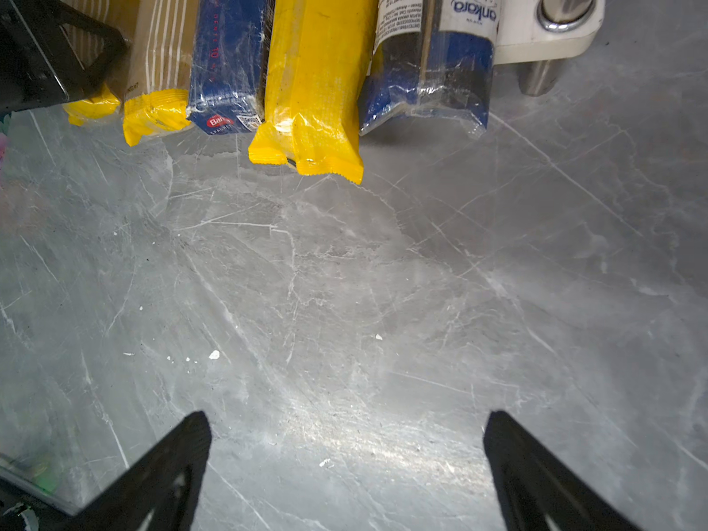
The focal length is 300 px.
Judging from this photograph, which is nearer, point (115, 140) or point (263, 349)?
point (263, 349)

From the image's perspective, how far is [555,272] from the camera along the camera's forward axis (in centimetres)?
22.6

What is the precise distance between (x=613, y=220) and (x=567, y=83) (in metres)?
0.107

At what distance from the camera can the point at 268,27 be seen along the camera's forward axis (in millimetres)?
212

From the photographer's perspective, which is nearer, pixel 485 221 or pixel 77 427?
pixel 485 221

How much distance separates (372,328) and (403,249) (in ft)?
0.230

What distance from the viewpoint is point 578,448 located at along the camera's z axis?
0.699 ft

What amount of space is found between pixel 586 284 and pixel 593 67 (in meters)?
0.158

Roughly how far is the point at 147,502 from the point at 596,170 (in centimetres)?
29.8

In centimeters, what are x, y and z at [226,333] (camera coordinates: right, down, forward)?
(-13.2, 6.6, 30.6)

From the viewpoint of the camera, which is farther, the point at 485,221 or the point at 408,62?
the point at 485,221

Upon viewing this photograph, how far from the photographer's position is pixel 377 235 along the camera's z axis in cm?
26.8

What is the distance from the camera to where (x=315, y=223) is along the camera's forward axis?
28.8cm

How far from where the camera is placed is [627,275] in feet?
0.700

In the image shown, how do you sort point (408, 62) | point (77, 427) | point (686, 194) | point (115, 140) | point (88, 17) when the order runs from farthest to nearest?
point (115, 140), point (77, 427), point (88, 17), point (686, 194), point (408, 62)

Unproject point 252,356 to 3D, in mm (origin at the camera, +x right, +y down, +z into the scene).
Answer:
(-100, 85, 295)

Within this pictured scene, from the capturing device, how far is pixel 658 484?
20.0cm

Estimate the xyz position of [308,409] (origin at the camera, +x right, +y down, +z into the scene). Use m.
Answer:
(-0.042, 0.123, 0.273)

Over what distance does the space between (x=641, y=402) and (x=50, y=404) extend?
61.4cm

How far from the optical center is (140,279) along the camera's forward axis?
1.150 feet

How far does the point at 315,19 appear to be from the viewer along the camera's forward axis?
0.192 meters

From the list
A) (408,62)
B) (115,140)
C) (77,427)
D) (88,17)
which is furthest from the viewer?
(115,140)

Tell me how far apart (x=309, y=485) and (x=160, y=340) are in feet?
0.713
